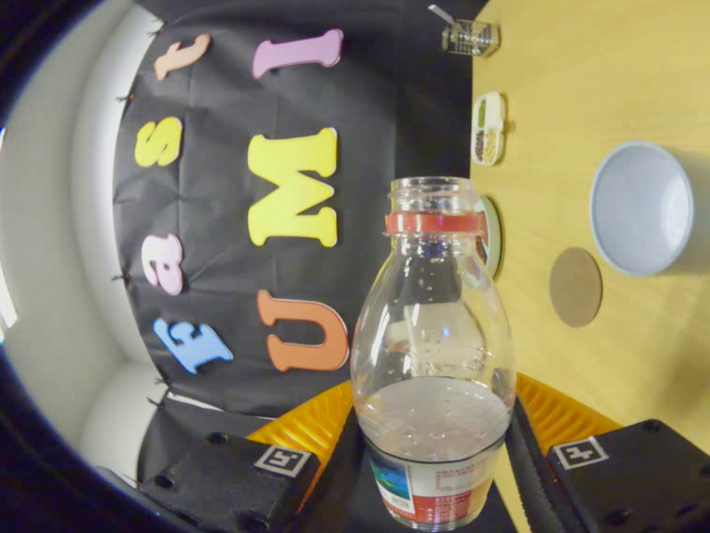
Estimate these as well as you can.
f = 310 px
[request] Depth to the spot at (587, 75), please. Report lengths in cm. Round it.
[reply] 19 cm
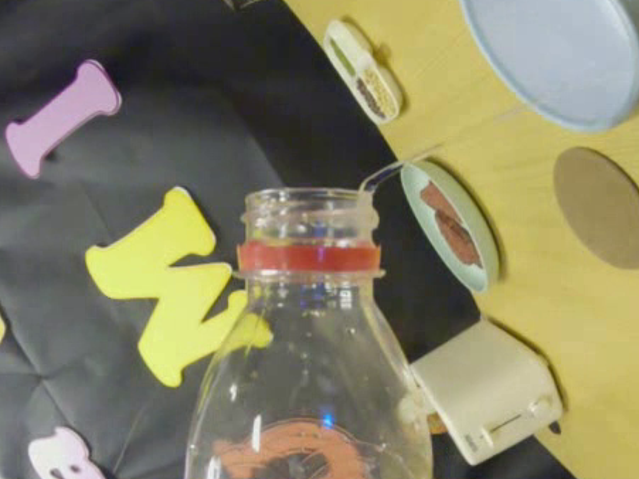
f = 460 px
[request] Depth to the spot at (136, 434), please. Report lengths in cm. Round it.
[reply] 89 cm
